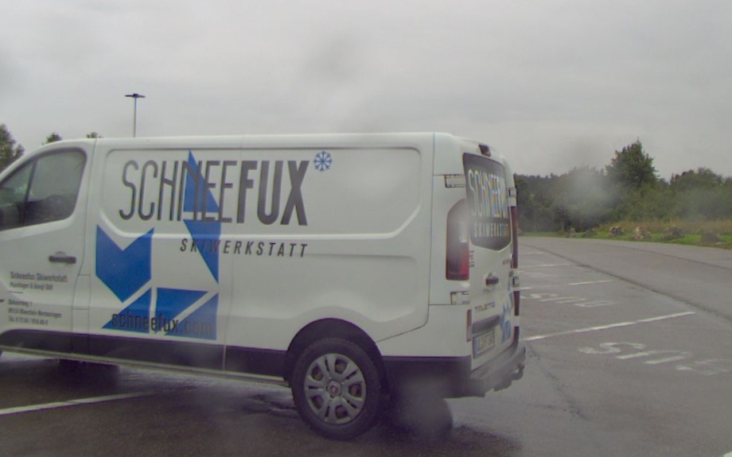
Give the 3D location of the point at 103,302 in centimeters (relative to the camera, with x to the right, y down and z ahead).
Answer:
(-196, 52, 581)

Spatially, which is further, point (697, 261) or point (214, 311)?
point (697, 261)

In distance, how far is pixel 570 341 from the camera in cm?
891

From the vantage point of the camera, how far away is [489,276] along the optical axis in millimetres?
4796

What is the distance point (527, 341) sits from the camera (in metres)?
5.76

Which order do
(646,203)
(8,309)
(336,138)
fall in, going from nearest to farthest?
1. (336,138)
2. (8,309)
3. (646,203)

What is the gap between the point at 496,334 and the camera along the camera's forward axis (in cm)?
500

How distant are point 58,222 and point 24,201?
1.52ft

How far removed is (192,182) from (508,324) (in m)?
2.40

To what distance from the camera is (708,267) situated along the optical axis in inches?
719

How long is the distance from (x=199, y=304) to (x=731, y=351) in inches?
230

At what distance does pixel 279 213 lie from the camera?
17.2 feet

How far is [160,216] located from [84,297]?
2.99 feet

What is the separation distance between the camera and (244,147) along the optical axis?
5396mm

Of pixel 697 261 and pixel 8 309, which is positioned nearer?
pixel 8 309

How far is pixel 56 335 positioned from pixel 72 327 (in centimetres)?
14

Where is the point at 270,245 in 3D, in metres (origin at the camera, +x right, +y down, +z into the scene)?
(-0.64, 0.11, 5.15)

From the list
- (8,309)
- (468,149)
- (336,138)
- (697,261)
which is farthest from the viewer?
(697,261)

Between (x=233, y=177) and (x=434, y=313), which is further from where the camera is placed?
(x=233, y=177)

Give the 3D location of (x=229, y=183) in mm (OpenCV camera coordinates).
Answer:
(-951, -305, 5398)

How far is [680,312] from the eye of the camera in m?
11.2

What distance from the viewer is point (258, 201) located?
5.37m

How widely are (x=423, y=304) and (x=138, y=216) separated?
2267 millimetres
